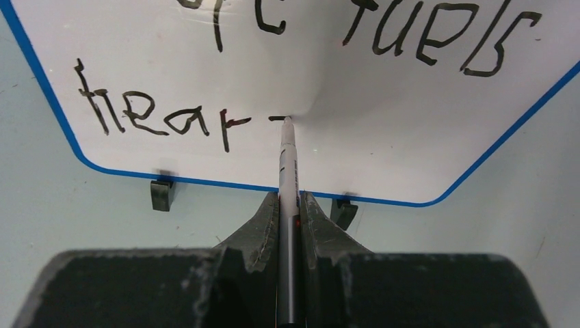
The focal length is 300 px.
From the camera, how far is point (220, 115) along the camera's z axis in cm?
18.7

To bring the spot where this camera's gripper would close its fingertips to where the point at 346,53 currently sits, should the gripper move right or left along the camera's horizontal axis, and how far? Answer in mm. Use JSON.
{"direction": "right", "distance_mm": 30}

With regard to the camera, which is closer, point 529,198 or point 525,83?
point 525,83

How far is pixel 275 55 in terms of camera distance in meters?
0.157

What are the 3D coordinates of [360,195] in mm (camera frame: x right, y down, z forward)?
(58, 26, 253)

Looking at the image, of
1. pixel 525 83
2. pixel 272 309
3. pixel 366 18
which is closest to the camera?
pixel 272 309

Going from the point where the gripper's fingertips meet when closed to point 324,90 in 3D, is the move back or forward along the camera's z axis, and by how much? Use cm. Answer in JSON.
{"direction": "forward", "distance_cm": 2.5}

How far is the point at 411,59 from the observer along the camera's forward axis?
16.0 cm

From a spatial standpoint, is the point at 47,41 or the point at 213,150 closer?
the point at 47,41

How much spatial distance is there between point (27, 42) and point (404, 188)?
0.864 ft

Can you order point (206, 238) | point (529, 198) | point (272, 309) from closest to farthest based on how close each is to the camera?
point (272, 309) < point (206, 238) < point (529, 198)

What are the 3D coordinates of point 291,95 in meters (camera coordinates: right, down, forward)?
(0.000, -0.042, 0.177)

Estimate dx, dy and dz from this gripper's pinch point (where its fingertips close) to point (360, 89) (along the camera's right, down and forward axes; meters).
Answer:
(0.041, -0.062, 0.025)

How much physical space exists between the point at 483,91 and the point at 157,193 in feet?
0.774

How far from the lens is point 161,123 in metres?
0.192

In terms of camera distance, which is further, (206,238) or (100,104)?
(206,238)

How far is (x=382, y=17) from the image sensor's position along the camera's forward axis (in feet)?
0.469

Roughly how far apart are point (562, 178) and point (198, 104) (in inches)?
15.20

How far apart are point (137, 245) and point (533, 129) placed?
41.3 cm

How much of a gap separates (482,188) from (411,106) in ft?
0.606

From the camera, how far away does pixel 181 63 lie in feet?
0.526

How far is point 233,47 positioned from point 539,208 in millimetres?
357

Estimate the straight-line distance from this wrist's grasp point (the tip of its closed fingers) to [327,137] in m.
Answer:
0.069

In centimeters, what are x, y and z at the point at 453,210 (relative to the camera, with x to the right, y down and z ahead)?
(16.6, 4.7, 30.0)

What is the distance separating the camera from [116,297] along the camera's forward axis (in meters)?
0.031

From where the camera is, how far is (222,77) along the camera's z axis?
16.7 cm

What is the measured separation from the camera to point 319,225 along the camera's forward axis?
0.101m
